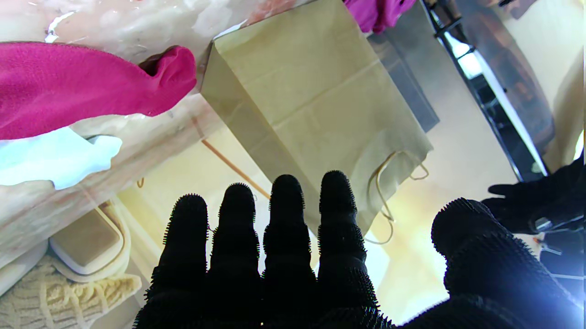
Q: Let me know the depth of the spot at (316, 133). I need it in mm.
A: 290 mm.
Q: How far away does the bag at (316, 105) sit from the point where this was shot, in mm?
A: About 298 mm from the camera.
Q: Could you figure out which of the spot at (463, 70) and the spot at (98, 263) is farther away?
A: the spot at (463, 70)
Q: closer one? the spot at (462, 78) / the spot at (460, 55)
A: Going with the spot at (462, 78).
